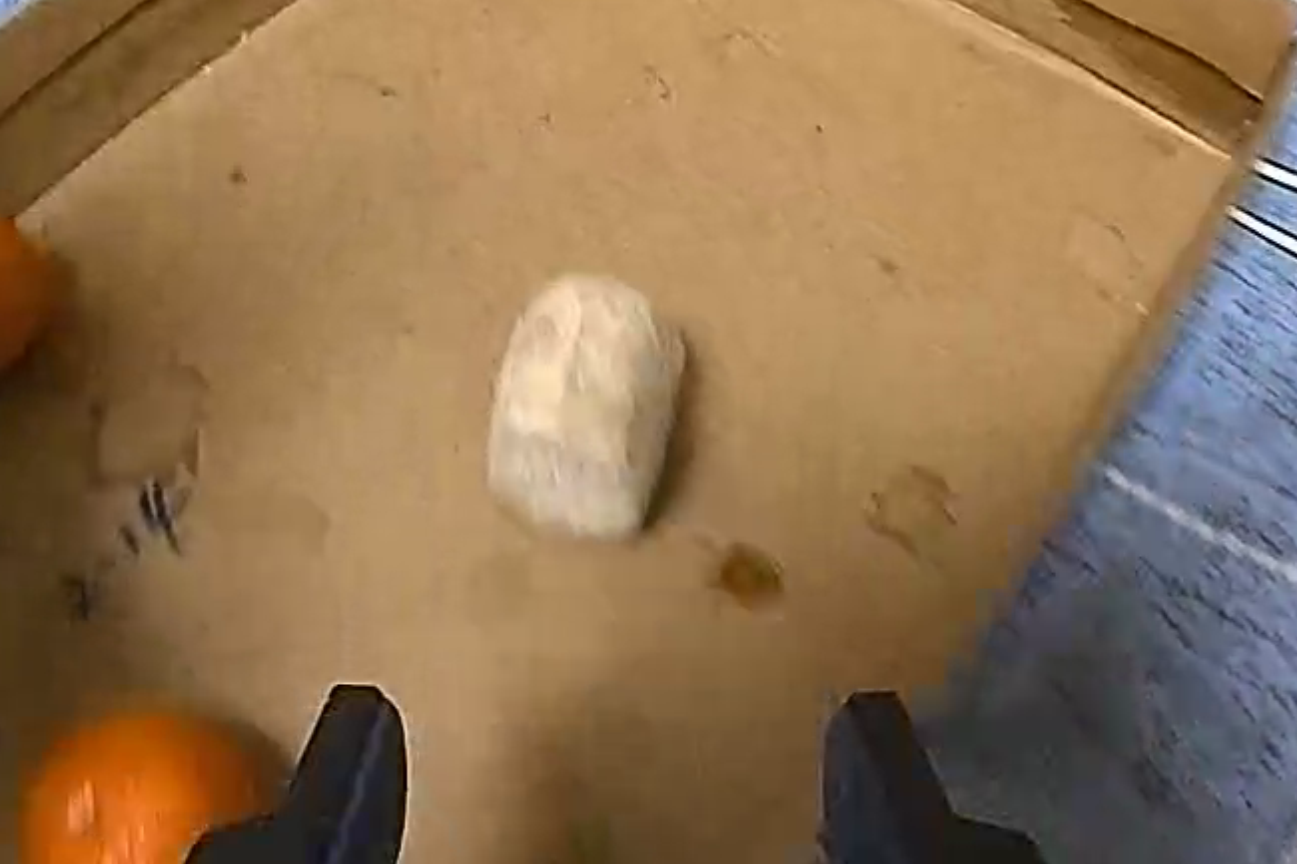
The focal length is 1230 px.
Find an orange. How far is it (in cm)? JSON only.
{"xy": [130, 785], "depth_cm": 14.2}
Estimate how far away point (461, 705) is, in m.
0.174
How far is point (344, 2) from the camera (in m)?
0.266
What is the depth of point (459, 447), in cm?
19.7
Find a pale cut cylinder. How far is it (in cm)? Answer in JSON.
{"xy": [585, 398], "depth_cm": 16.9}
